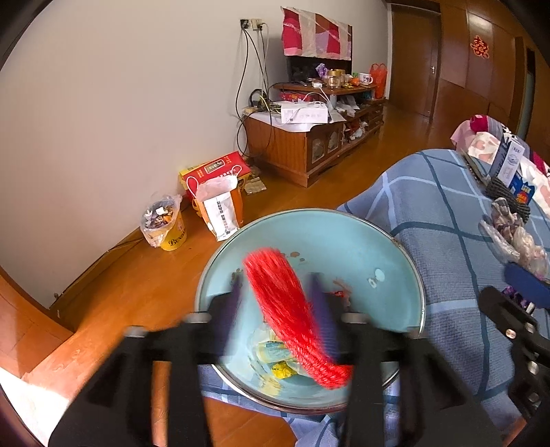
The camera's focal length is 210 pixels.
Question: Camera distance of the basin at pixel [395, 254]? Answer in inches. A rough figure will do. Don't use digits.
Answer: Eight inches.

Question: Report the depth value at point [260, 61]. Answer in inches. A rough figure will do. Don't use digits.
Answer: Forty-two inches.

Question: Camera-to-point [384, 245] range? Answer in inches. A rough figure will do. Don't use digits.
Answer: Nine inches.

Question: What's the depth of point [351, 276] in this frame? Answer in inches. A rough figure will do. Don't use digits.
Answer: Eleven inches.

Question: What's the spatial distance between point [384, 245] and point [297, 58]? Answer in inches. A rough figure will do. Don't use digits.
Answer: Fifty-six inches.

